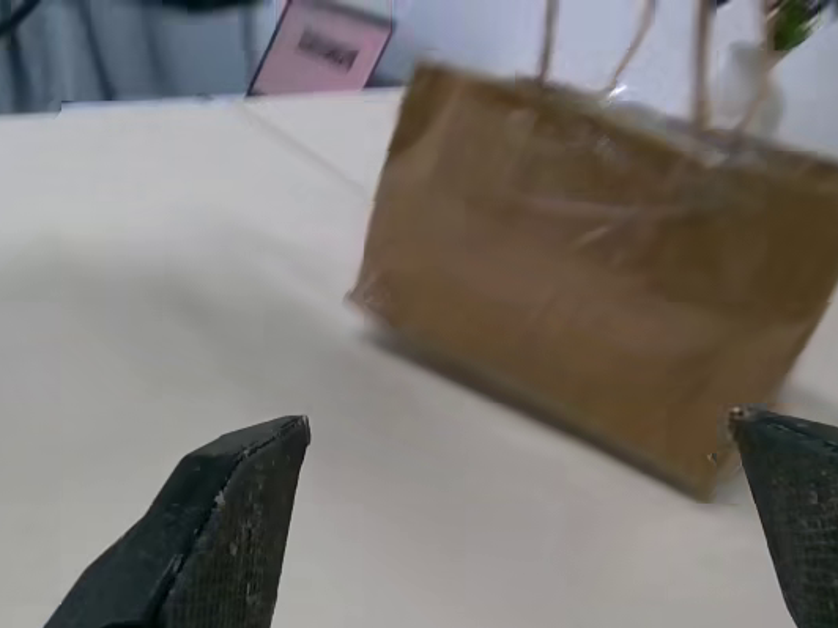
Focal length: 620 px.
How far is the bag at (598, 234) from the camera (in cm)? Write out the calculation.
True size ≈ 20.9 cm
Opposite edges: (395, 128), (804, 343)
Size in pixels = √((804 − 395)² + (343 − 128)²) = 462 px
Depth = focal length × true size ÷ size in pixels = 620 × 20.9 ÷ 462 = 28.0 cm
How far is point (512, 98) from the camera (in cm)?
27.3
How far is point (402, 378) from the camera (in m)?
0.318
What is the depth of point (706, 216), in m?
0.250
